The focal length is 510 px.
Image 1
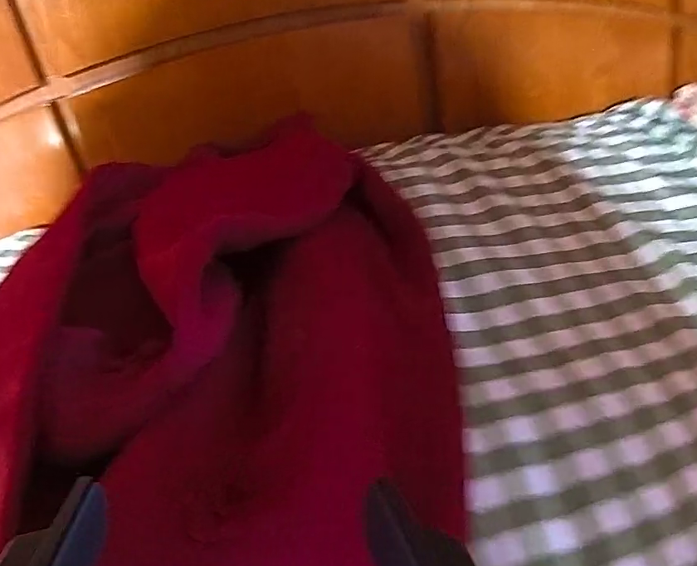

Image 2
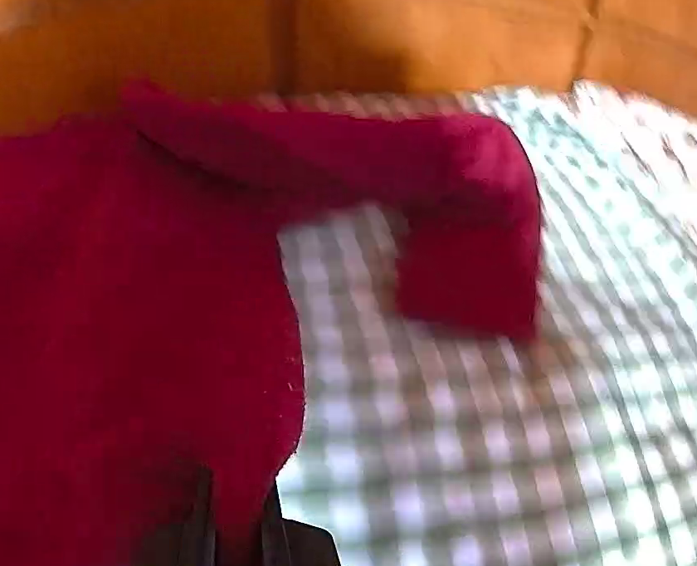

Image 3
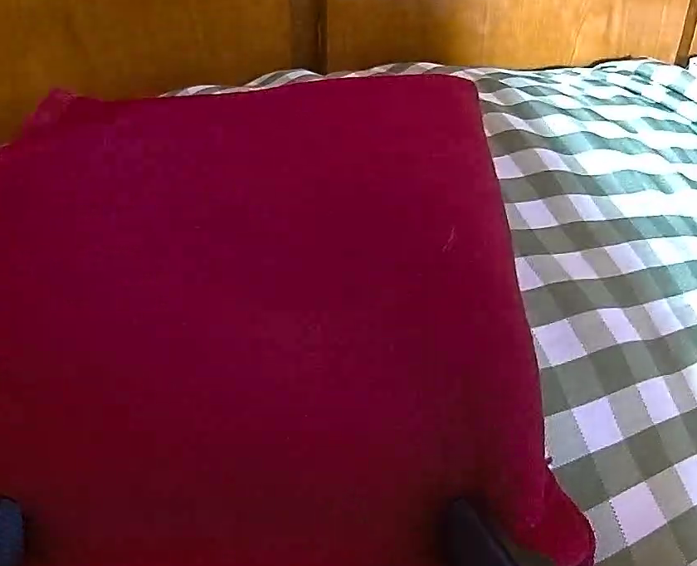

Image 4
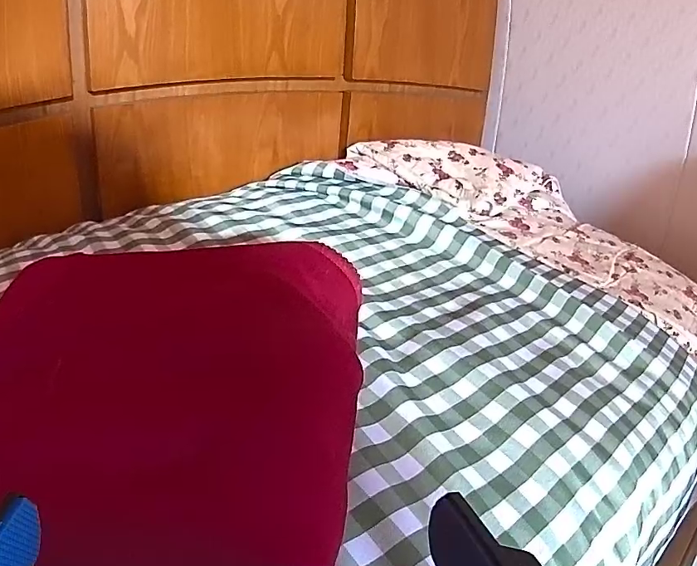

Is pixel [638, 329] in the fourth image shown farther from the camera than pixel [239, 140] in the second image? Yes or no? yes
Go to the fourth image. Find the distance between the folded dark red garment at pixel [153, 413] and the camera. 19.4 centimetres
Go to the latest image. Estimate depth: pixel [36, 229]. 52.2 centimetres
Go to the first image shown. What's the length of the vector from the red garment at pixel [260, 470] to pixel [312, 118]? 42.8 centimetres
